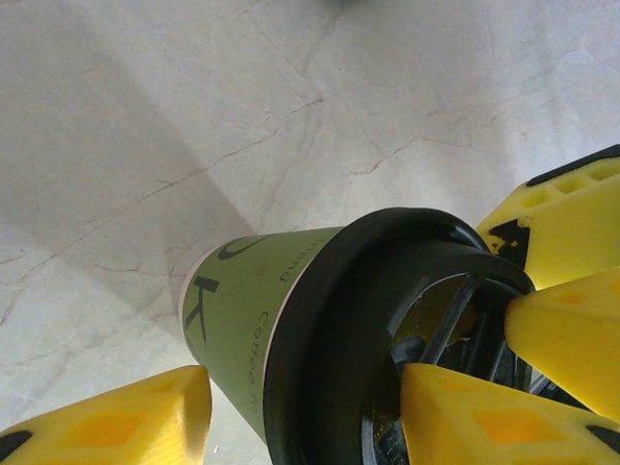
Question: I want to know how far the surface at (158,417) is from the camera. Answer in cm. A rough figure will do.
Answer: 7cm

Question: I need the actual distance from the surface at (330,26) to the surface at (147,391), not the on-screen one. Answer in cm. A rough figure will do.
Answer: 21cm

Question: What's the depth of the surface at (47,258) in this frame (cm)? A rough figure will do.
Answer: 15cm

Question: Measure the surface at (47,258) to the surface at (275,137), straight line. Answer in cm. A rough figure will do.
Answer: 12cm

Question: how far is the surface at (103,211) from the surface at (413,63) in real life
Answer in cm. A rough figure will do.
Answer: 21cm

